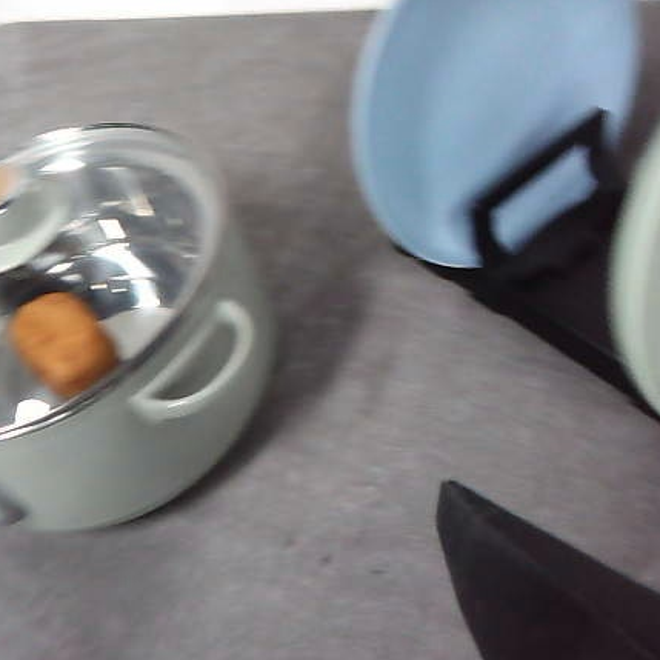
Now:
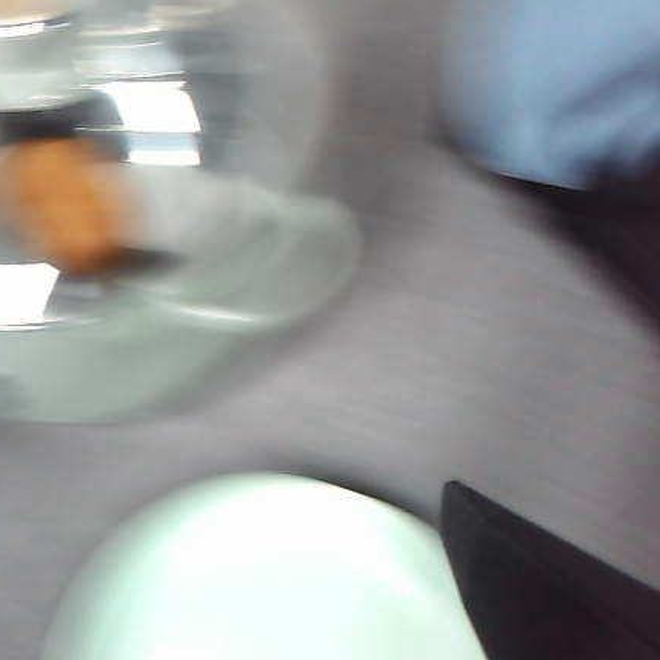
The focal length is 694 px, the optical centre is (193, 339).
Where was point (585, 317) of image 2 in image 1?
[572, 386]
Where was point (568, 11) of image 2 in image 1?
[497, 128]
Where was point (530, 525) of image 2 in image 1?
on the gripper
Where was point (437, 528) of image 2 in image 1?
on the gripper
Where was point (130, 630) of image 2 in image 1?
out of view
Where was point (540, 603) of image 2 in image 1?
on the gripper
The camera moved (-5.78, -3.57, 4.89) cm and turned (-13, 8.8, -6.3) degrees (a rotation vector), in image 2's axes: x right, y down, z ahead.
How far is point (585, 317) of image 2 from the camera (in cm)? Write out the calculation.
In image 1: (572, 386)
Lens distortion: small
Without the rotation = (572, 386) rotated by (13, -8.8, 6.3) degrees = (446, 263)
Disparity in x = 446 - 585 = -139 px
Pixels from centre = 446 - 193 = 253 px
Depth = (focal length · move right - pixels from centre · move ahead) / disparity = (694 · (-5.78) - 253 · 4.89) / (-139) = (-4011.32 - 1237.17) / (-139) = -5248.49 / (-139) = 37.8 cm
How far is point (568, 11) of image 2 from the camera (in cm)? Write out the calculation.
In image 1: (497, 128)
Lens distortion: small
Without the rotation = (497, 128) rotated by (13, -8.8, 6.3) degrees = (429, -9)
Disparity in x = 429 - 568 = -139 px
Pixels from centre = 429 - 193 = 236 px
Depth = (focal length · move right - pixels from centre · move ahead) / disparity = (694 · (-5.78) - 236 · 4.89) / (-139) = (-4011.32 - 1154.04) / (-139) = -5165.36 / (-139) = 37.2 cm
